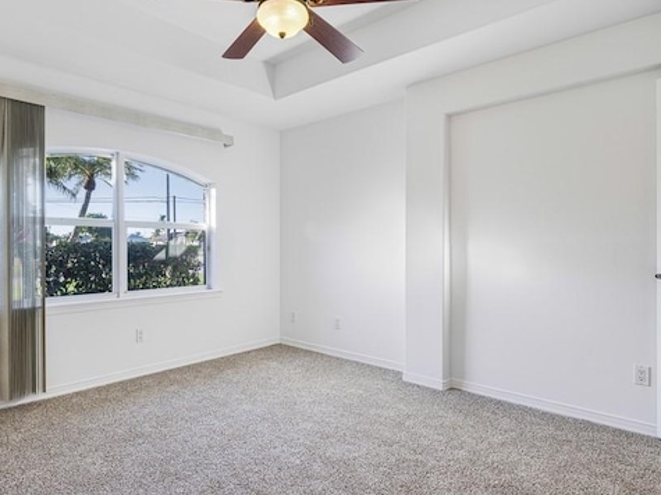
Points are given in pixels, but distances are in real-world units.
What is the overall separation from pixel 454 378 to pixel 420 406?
2.01ft

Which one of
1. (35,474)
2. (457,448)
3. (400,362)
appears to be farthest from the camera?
(400,362)

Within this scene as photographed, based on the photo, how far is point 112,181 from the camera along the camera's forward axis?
373cm

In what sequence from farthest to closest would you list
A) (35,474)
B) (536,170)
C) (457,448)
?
(536,170) → (457,448) → (35,474)

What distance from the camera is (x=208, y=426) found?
8.97ft

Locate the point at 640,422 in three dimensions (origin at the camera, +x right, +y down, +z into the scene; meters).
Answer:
(1.96, 1.12, 2.88)

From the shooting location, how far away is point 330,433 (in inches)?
106

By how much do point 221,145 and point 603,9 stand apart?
3290 mm

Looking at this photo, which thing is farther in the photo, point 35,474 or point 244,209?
point 244,209

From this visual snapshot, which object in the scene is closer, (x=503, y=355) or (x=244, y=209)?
(x=503, y=355)

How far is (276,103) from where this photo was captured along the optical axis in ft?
13.7

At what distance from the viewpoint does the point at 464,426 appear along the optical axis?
9.45ft

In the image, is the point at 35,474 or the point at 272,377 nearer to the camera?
the point at 35,474

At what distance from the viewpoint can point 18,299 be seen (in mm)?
2901

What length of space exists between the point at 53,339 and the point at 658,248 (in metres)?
4.25

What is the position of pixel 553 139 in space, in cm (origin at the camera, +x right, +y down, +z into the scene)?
(156, -76, 324)

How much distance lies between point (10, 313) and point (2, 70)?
69.8 inches

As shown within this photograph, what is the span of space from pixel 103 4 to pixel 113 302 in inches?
89.7

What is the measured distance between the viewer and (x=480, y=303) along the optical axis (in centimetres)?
358

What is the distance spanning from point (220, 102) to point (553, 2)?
108 inches

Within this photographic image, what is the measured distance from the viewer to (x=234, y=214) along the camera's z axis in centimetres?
468

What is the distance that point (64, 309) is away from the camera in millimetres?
3269

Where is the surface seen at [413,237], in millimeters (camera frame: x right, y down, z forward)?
(709, -84, 3809)
